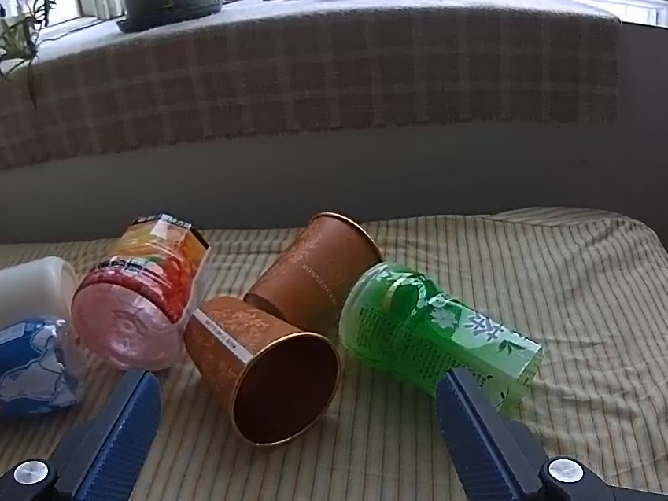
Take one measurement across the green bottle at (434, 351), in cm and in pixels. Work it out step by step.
Actual size ≈ 5.5 cm
Edge pixels: (417, 387), (459, 299)
Apparent size = √((459 - 417)² + (387 - 299)²) = 98 px
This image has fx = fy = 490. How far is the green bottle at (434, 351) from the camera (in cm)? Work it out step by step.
Distance from the camera = focal length × actual size / apparent size = 490 × 5.5 / 98 = 27.5 cm
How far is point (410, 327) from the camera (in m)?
0.263
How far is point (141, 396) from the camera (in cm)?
10.1
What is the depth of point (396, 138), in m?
0.514
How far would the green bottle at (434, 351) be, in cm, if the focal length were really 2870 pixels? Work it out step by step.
Distance from the camera = focal length × actual size / apparent size = 2870 × 5.5 / 98 = 161.1 cm
